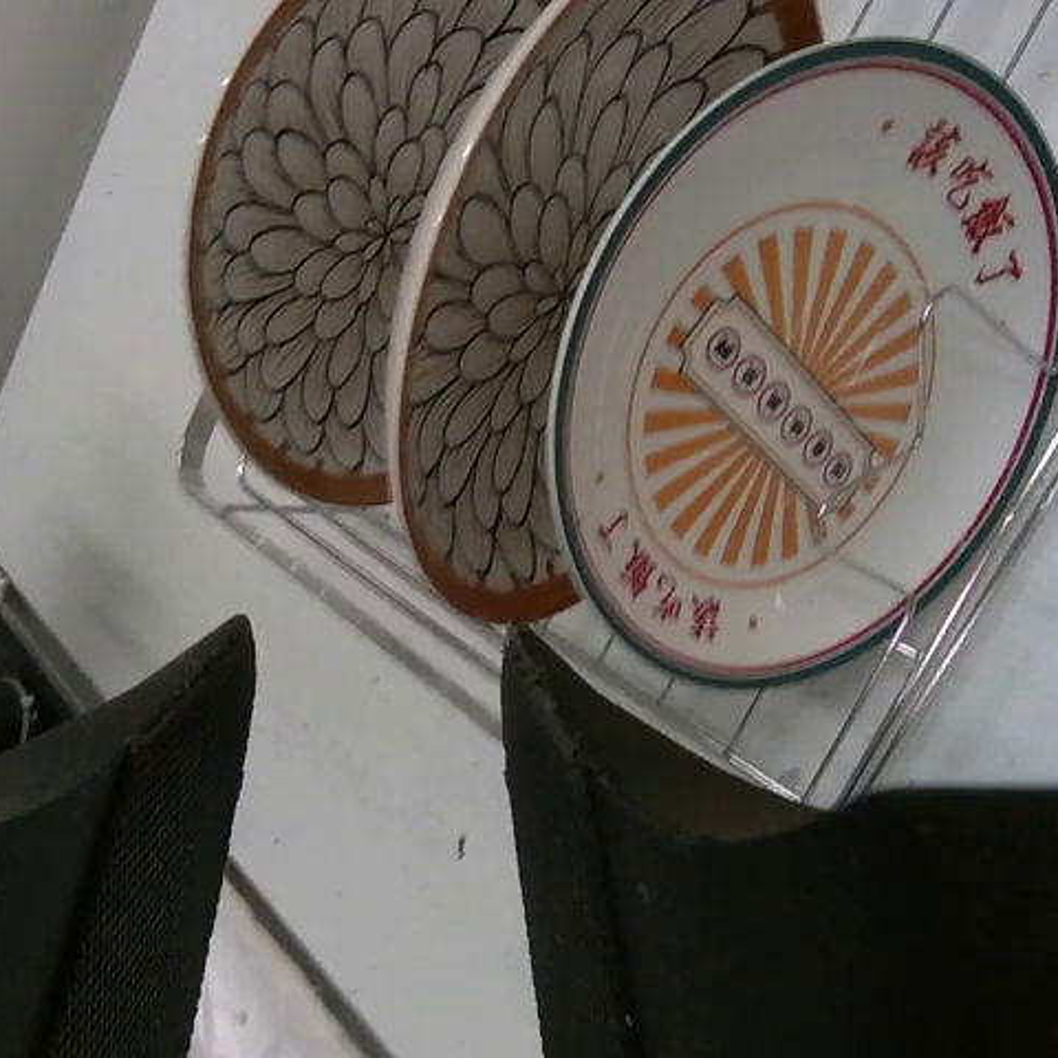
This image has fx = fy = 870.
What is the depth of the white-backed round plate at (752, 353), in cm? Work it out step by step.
True span ~ 17.4 cm
Opposite edges: (682, 672), (940, 46)
Apparent span = sqrt((940 - 682)**2 + (672 - 46)**2) = 677 px
Distance from the camera = focal length * true span / apparent span = 870 * 17.4 / 677 = 22.4 cm
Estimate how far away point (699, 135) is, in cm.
20.0
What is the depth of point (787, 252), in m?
0.228
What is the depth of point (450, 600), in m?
0.251
